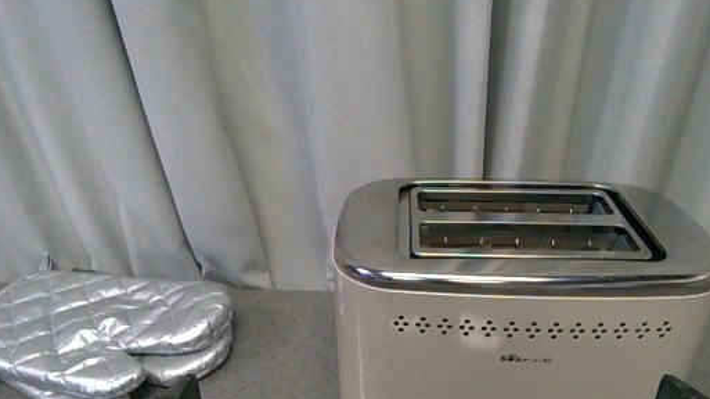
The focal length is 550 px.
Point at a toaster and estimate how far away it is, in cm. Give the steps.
Position in the image: (516, 315)
Edge pixels: (336, 321), (703, 330)
Size in pixels = sqrt((703 - 336)^2 + (330 - 321)^2) = 367 px
Actual size ≈ 22.8 cm
Distance = focal length * actual size / size in pixels = 550 * 22.8 / 367 = 34.2 cm
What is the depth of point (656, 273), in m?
0.32
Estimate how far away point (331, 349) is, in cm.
54.0
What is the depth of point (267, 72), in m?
0.52
